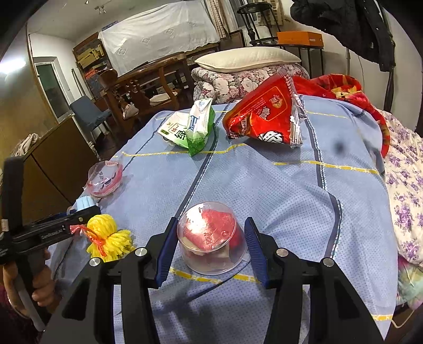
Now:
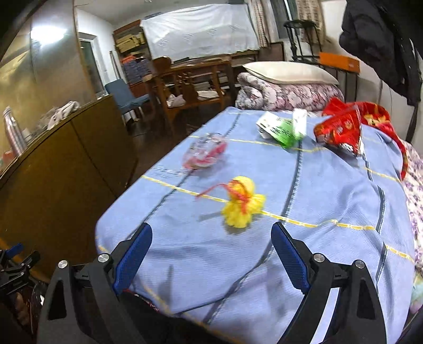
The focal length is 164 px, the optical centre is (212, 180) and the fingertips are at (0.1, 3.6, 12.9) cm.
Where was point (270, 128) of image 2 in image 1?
[175, 132]
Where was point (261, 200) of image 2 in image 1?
[116, 241]
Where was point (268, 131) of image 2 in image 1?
[170, 137]
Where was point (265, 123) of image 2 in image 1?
[168, 127]
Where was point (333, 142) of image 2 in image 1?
[252, 134]
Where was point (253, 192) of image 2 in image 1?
[111, 232]
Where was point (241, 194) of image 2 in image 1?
[92, 237]
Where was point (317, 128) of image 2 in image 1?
[231, 118]
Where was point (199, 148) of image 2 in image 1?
[93, 179]
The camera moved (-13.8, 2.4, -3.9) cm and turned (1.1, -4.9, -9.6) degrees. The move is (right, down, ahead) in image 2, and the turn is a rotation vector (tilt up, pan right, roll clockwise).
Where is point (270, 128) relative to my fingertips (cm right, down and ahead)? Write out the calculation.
Match in image 1: (175, 132)
Lens distortion: too large to triangulate
Depth ≈ 29.6 cm
Right of the camera ≈ 11.4 cm
Down from the camera ≈ -10.4 cm
Offset = (right, down, depth) - fingertips = (11.4, -10.4, 29.6) - (0.1, 3.6, 12.9) = (11.3, -14.0, 16.7) cm
Between the fingers? no
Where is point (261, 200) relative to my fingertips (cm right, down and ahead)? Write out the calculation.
Match in image 1: (116, 241)
Lens distortion: too large to triangulate
Depth ≈ 17.4 cm
Right of the camera ≈ 5.5 cm
Down from the camera ≈ 2.1 cm
Offset = (right, down, depth) - fingertips = (5.5, 2.1, 17.4) - (0.1, 3.6, 12.9) = (5.4, -1.5, 4.5) cm
Between the fingers? no
